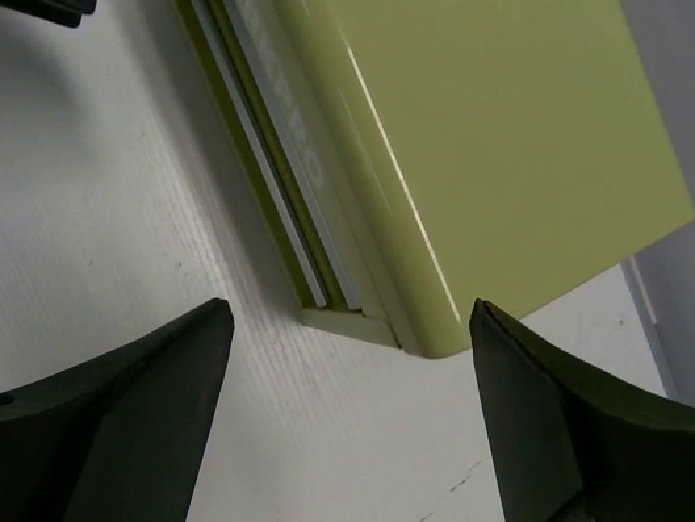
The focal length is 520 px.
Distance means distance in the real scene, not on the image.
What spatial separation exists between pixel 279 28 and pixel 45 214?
0.221 metres

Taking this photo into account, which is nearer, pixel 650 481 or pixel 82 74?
pixel 650 481

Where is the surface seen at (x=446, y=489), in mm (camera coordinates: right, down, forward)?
(77, 178, 397)

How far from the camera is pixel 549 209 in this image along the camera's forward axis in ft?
0.636

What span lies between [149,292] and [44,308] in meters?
0.061

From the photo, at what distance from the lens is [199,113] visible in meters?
0.360

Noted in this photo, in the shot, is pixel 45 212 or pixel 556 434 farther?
pixel 45 212

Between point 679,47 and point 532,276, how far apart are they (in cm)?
30.8

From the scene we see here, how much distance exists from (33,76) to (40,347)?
0.558 feet

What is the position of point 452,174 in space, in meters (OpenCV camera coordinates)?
(0.038, -0.031, 0.183)

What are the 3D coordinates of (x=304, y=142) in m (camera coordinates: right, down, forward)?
(-0.018, -0.049, 0.214)

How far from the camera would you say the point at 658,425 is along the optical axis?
60 millimetres

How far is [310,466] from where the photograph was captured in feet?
1.206

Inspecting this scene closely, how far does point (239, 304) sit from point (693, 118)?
0.372 metres

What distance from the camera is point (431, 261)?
18.0cm

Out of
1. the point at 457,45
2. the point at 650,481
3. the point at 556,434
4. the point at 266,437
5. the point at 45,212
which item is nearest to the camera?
the point at 650,481

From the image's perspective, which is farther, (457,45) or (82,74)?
(82,74)

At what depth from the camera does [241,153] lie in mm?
348

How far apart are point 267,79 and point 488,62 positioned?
0.325ft

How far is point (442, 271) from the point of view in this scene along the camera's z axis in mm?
180

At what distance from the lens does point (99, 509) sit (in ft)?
0.267

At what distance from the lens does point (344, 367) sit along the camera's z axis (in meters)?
0.379

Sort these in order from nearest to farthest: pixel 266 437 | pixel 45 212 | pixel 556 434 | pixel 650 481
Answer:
1. pixel 650 481
2. pixel 556 434
3. pixel 45 212
4. pixel 266 437
